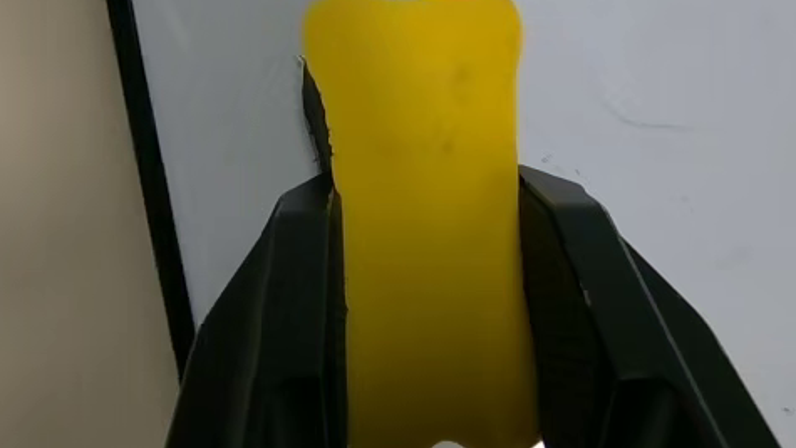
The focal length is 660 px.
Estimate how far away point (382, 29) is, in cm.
9.1
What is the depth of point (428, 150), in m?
0.09
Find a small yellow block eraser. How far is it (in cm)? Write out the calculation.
Pixel: (414, 76)
Edge pixels: (345, 230), (517, 220)
Size in the image = sqrt((517 - 345)^2 + (230 - 220)^2) = 172 px
Actual size ≈ 2.2 cm
Depth = focal length * actual size / size in the image = 660 * 2.2 / 172 = 8.4 cm
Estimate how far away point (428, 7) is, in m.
0.09
